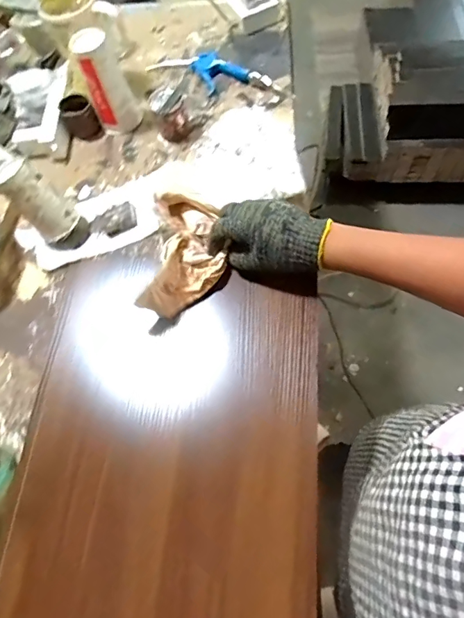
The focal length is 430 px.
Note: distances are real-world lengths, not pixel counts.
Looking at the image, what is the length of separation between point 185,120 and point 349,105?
1164mm

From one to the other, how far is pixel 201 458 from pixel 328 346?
1.04m

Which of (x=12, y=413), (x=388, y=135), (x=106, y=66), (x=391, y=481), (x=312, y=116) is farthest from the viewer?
(x=312, y=116)

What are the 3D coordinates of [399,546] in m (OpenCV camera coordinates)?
(0.109, 0.155, 0.281)

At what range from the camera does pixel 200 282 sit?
54.7 centimetres

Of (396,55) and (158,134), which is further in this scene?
(396,55)

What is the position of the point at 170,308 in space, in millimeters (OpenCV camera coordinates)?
(-75, 0, 525)

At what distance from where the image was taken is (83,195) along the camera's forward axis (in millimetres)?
827

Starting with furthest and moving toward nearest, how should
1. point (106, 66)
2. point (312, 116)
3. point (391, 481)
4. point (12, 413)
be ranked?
point (312, 116), point (106, 66), point (12, 413), point (391, 481)

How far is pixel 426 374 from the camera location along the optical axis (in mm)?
1485

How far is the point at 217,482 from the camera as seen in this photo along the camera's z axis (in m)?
0.51

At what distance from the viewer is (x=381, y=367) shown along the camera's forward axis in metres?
1.52

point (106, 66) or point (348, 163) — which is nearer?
point (106, 66)

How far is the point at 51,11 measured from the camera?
0.77 meters

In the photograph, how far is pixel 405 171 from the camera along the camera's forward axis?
1.64m

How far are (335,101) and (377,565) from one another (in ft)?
6.48

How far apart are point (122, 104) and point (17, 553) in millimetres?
765

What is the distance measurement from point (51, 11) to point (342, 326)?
1.18 meters

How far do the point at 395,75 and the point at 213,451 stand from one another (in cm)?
151.3

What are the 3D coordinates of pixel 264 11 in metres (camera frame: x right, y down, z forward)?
(0.077, -0.698, 1.012)

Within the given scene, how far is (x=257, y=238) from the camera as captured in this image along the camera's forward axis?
497 millimetres

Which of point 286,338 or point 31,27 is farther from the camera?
point 31,27

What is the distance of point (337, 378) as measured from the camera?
58.18 inches
